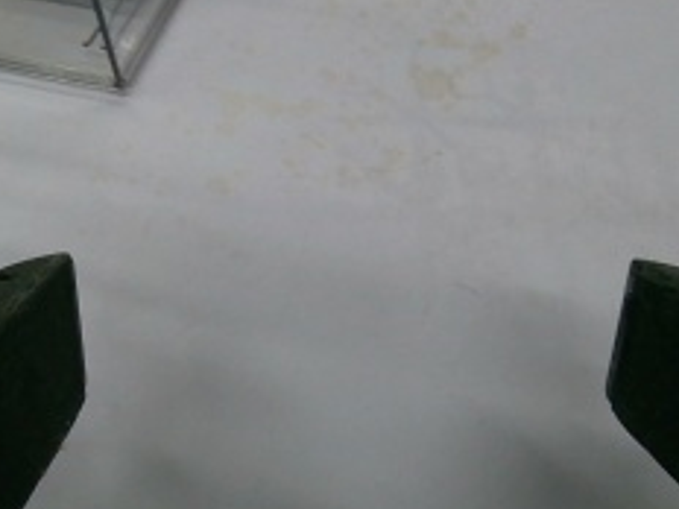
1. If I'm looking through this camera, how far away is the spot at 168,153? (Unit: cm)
14.4 centimetres
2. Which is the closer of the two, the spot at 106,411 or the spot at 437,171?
the spot at 106,411
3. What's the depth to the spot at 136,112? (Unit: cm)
14.9 centimetres
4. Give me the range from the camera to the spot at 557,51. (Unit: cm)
16.8 centimetres
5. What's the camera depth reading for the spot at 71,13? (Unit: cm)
16.7 centimetres
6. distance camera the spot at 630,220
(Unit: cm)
14.1 centimetres
